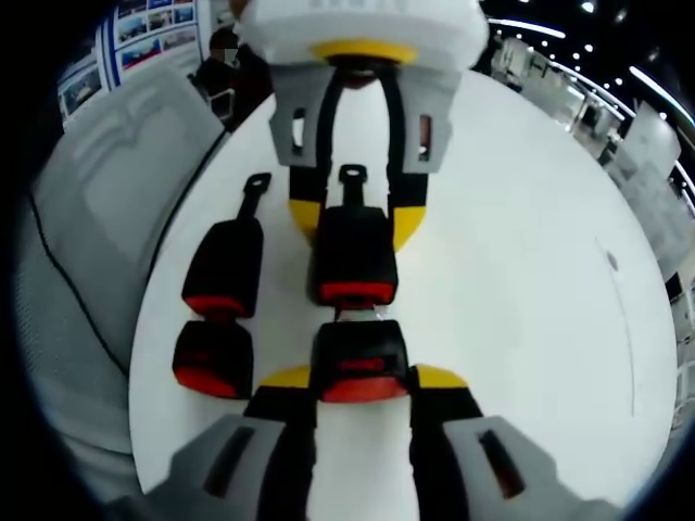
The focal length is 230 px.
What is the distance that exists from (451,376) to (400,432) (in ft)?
0.196

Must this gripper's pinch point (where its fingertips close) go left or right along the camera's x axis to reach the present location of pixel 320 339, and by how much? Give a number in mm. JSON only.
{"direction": "left", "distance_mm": 23}

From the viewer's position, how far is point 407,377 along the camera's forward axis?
11.0 centimetres

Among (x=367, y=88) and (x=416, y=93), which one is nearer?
(x=416, y=93)

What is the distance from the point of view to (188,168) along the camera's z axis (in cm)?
22.4

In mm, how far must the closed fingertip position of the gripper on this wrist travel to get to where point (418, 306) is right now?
62

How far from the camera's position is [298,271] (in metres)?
0.169

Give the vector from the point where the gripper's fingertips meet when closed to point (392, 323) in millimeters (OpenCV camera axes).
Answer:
(17, -29, 3)

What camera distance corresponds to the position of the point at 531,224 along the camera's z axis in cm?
21.1

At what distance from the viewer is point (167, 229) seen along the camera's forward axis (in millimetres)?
186

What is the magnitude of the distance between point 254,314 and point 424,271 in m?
0.130

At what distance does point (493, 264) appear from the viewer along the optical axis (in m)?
0.179

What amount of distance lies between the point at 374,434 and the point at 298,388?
71 mm

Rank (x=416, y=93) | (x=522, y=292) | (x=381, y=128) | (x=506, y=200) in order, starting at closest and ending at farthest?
(x=416, y=93) < (x=522, y=292) < (x=506, y=200) < (x=381, y=128)

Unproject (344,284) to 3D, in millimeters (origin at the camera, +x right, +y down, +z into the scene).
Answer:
(-6, 11, 132)

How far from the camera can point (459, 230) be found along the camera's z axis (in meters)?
0.196

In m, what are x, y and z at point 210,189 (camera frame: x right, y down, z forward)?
(-0.169, -0.090, 0.219)

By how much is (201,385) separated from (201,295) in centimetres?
5.7

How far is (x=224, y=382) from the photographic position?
101 millimetres

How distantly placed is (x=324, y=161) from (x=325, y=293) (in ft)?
0.258

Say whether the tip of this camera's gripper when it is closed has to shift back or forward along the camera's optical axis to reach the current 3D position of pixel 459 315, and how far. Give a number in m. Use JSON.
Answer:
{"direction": "forward", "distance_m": 0.030}

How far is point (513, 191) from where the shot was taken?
0.238 meters

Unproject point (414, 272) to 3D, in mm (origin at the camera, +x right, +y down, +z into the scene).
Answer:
(45, 5, 172)

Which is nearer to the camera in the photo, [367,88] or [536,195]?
[536,195]

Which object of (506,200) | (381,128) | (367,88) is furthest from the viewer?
(367,88)

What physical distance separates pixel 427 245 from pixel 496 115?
21.26 inches

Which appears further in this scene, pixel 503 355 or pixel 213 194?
pixel 213 194
